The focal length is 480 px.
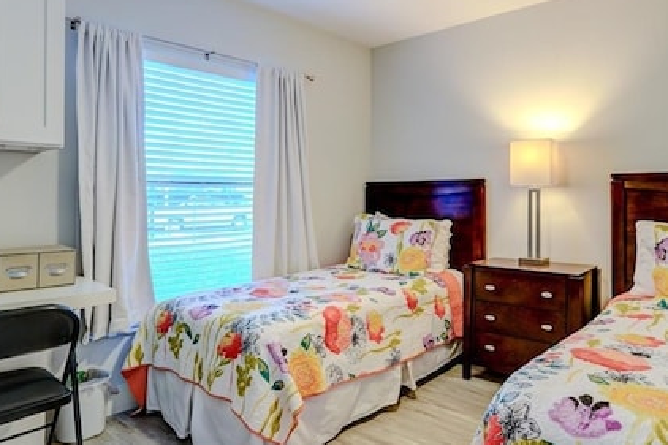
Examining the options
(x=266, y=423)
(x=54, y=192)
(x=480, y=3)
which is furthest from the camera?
(x=480, y=3)

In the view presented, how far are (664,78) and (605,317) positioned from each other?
5.11 feet

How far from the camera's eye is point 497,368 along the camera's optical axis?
2.99 meters

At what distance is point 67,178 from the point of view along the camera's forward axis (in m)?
2.65

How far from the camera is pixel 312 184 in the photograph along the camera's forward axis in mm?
3816

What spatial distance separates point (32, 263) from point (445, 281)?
7.57 feet

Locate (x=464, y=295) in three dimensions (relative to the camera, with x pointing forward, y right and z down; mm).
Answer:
(3132, 868, 475)

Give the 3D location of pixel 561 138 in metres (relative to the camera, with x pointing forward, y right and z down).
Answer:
(3.07, 1.54, -0.57)

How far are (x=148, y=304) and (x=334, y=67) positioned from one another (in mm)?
2275

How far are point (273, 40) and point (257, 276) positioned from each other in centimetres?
169

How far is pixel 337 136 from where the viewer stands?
398 centimetres

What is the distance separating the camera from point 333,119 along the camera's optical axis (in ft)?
12.9

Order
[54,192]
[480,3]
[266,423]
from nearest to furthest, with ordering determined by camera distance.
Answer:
[266,423]
[54,192]
[480,3]

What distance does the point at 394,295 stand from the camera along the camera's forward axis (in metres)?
2.85

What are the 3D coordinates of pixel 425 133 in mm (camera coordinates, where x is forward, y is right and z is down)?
(3823, 749, -726)

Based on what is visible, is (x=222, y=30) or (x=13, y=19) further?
(x=222, y=30)

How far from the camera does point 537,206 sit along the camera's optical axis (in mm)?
3154

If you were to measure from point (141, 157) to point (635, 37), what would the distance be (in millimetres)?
3005

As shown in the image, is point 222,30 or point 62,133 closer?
point 62,133

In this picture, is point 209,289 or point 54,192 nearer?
point 54,192

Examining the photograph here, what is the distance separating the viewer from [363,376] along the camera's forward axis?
256 centimetres

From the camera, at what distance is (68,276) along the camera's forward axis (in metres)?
2.37

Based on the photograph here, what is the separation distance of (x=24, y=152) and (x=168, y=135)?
757mm
